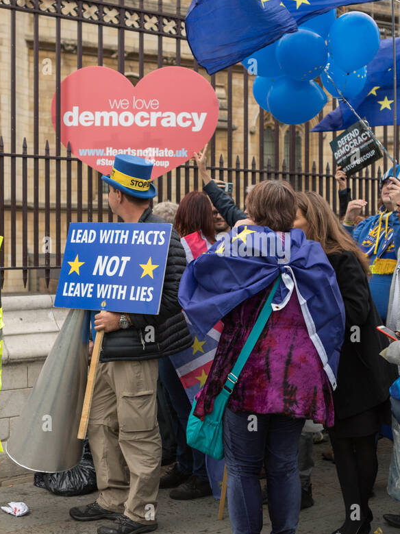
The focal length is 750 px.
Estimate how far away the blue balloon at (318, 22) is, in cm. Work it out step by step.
Opposite edges: (335, 8), (322, 37)
True span ≈ 24.9 cm
Span in the image = sqrt((335 - 322)^2 + (37 - 8)^2) = 32 px
Depth = focal length * true span / span in the image = 750 * 24.9 / 32 = 583.6 cm
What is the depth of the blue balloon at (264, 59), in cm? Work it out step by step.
Opposite edges: (241, 61), (276, 46)
True span ≈ 29.3 cm
Span in the image = sqrt((276 - 241)^2 + (61 - 46)^2) = 38 px
Depth = focal length * true span / span in the image = 750 * 29.3 / 38 = 578.3 cm
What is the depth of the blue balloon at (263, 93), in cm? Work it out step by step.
Opposite edges: (268, 77), (264, 110)
True span ≈ 27.7 cm
Span in the image = sqrt((268 - 264)^2 + (110 - 77)^2) = 33 px
Depth = focal length * true span / span in the image = 750 * 27.7 / 33 = 629.5 cm
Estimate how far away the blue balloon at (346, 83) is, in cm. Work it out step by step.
Opposite edges: (320, 77), (366, 77)
True span ≈ 37.3 cm
Span in the image = 366 - 320 = 46 px
Depth = focal length * true span / span in the image = 750 * 37.3 / 46 = 608.2 cm
